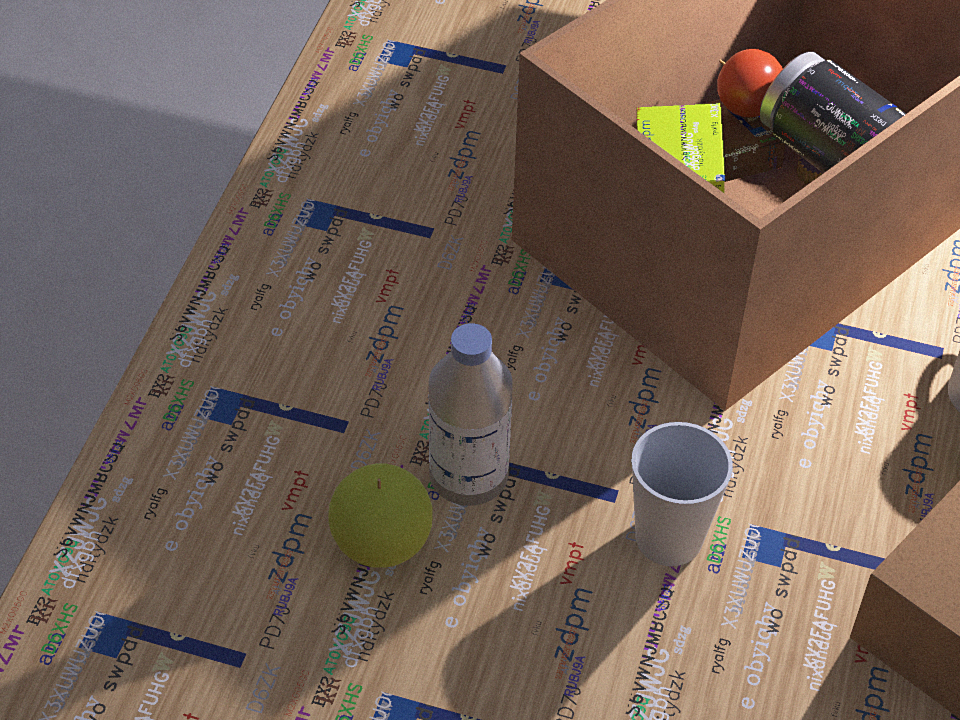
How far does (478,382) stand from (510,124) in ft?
1.473

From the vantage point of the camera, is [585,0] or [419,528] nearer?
[419,528]

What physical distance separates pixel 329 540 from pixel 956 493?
0.481 meters

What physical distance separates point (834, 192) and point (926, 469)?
24.9cm

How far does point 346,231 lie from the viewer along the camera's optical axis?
1.656 metres

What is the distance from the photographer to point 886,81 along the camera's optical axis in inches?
68.07

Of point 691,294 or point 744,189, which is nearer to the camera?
point 691,294

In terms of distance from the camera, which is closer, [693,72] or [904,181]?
[904,181]

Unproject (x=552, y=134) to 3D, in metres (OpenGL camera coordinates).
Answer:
(0.059, 0.185, -1.509)

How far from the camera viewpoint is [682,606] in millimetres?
1413

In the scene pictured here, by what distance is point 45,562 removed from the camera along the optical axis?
142.9 centimetres

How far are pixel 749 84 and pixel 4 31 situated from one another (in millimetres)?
1664

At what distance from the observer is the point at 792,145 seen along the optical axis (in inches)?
62.05

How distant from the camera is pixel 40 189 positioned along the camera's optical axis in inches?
105.97

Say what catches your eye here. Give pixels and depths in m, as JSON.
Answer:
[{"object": "bottle", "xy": [469, 419], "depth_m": 1.382}, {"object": "cup", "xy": [678, 476], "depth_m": 1.436}]

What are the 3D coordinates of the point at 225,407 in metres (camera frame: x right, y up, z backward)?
(-0.211, -0.039, -1.528)

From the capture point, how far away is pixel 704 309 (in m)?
1.476

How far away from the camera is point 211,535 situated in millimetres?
1447
